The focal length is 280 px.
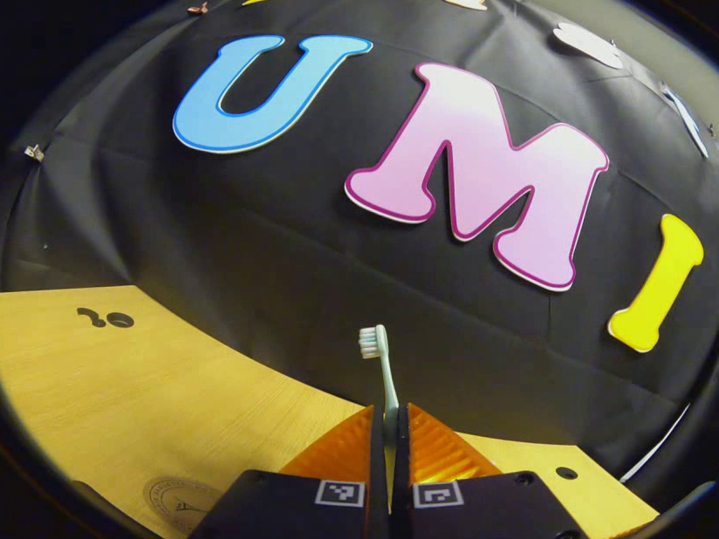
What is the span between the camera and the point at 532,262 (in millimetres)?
332

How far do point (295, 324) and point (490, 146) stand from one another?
40.6 centimetres

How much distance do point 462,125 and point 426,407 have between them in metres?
0.50

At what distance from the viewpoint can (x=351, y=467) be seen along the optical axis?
0.07m

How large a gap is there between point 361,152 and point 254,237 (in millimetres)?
203

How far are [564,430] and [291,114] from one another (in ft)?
2.61

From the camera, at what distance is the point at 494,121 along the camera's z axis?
31.3 cm

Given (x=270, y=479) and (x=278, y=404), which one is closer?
(x=270, y=479)

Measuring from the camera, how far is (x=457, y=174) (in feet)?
1.08

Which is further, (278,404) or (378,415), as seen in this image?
(278,404)

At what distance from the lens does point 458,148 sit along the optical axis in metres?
0.32

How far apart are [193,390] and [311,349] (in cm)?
19.9

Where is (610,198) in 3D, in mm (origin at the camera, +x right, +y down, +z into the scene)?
(396, -143, 300)

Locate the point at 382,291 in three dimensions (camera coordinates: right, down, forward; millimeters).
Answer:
(31, 34, 373)

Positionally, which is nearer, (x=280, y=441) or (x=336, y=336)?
(x=280, y=441)

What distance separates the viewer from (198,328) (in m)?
0.47

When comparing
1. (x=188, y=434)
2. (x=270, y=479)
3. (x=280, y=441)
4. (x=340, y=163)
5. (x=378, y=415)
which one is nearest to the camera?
(x=270, y=479)

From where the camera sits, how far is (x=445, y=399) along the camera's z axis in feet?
1.27

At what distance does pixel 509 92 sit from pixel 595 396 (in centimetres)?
63.5

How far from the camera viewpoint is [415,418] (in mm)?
114

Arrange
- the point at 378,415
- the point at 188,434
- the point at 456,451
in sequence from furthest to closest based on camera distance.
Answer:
1. the point at 188,434
2. the point at 378,415
3. the point at 456,451

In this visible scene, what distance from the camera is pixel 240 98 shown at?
0.34 metres

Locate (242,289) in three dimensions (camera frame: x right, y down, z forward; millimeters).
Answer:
(-187, 32, 415)
